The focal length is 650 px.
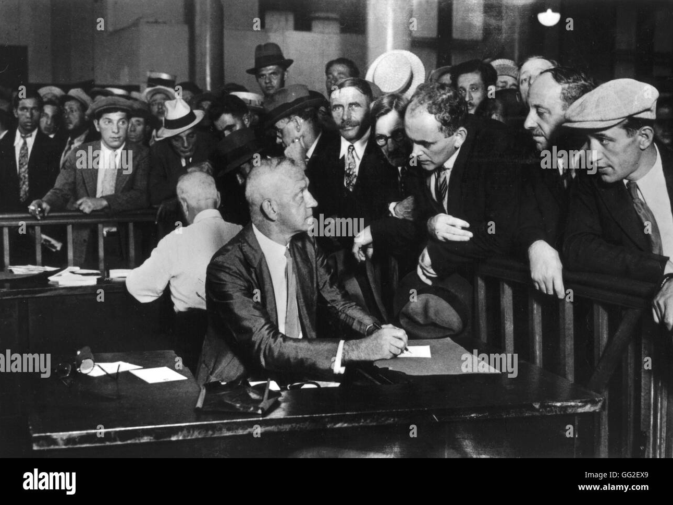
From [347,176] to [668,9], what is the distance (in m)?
1.97

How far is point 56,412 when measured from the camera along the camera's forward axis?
6.87ft

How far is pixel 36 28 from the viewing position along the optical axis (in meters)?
3.56

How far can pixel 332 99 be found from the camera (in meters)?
3.99

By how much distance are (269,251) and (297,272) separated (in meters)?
0.18

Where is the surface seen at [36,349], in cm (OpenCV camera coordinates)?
(-171, 56, 374)

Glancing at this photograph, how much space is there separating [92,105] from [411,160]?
75.5 inches

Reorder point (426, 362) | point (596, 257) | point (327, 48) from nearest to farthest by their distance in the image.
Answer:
1. point (426, 362)
2. point (596, 257)
3. point (327, 48)

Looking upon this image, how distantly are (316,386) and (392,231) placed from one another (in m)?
1.52

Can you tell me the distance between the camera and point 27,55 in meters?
3.61

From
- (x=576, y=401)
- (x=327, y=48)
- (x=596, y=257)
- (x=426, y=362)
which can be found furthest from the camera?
(x=327, y=48)

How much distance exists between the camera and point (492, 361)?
2598 mm

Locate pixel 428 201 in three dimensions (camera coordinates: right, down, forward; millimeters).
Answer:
(549, -303, 3893)

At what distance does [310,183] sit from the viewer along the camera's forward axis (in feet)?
13.2

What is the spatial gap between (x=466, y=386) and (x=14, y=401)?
2.61 m

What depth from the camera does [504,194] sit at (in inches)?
145

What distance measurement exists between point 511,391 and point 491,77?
210 cm

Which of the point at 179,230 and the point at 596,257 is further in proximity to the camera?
the point at 179,230

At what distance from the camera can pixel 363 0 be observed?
146 inches

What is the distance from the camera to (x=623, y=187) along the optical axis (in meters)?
3.22

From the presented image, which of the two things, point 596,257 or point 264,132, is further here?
point 264,132

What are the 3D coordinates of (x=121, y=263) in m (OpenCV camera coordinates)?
(-1.33, 0.07, 4.04)

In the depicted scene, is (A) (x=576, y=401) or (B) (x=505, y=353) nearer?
(A) (x=576, y=401)
